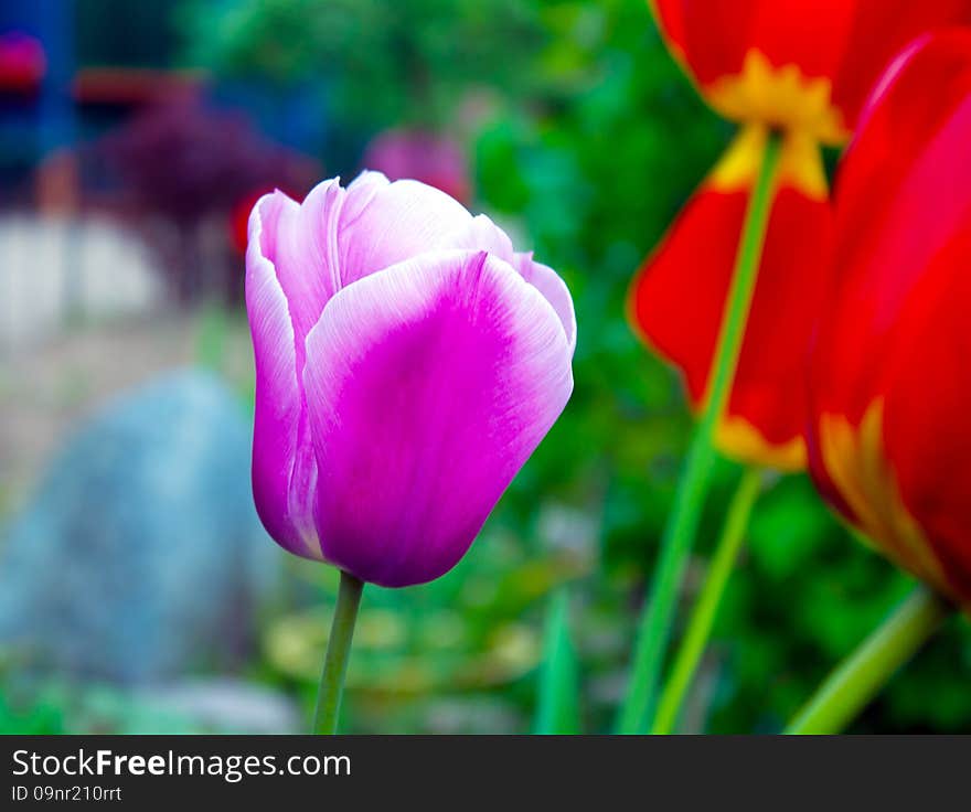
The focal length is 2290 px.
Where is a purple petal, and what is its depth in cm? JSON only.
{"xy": [276, 393], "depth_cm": 36.5}
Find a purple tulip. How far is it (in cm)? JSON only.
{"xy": [395, 374], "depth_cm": 35.7}
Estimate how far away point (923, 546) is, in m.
0.367
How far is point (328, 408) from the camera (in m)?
0.359
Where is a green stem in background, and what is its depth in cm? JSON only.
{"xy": [696, 459], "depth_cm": 43.8}
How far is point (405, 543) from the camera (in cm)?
36.4
